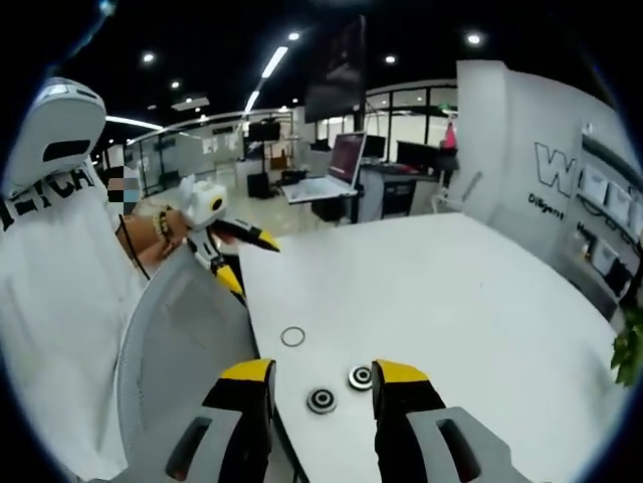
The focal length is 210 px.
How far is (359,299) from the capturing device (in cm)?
45.1

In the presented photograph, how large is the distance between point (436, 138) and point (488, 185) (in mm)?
1797

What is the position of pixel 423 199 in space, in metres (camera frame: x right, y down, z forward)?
(1.194, -0.682, 2.295)

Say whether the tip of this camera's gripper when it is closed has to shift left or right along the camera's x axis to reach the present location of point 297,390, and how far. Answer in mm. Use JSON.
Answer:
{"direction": "left", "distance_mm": 43}

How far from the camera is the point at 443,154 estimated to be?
1990 millimetres

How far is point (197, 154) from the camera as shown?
4.326 metres

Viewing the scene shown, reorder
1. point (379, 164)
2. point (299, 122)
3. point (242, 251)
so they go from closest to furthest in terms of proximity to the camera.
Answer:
point (242, 251) < point (379, 164) < point (299, 122)

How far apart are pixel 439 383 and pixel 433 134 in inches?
144.43

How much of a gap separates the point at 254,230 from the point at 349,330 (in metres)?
0.252

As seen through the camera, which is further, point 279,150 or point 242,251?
point 279,150

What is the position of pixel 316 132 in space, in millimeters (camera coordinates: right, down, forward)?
(-197, -3364, 5059)

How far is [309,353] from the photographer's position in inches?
13.10

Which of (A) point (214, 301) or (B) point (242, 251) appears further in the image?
(B) point (242, 251)

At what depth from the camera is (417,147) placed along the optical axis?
290.2 cm

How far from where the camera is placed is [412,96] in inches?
108.34

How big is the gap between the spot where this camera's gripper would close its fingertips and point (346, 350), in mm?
237

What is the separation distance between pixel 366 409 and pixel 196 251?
0.357 metres

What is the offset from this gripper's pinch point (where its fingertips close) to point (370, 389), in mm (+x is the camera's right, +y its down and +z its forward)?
(66, 141, 147)

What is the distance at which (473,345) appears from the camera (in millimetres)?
320

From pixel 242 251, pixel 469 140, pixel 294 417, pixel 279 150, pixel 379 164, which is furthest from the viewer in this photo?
pixel 279 150

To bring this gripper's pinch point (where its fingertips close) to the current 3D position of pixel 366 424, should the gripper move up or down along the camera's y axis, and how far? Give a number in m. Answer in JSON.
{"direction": "down", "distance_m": 0.170}

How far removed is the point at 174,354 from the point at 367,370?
271mm

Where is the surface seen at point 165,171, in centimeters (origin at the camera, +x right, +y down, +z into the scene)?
(-413.6, -220.9, 405.6)

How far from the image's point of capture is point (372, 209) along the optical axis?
2.378 meters

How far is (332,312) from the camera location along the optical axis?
417 millimetres

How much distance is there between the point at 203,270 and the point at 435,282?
0.538 m

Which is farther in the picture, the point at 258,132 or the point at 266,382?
the point at 258,132
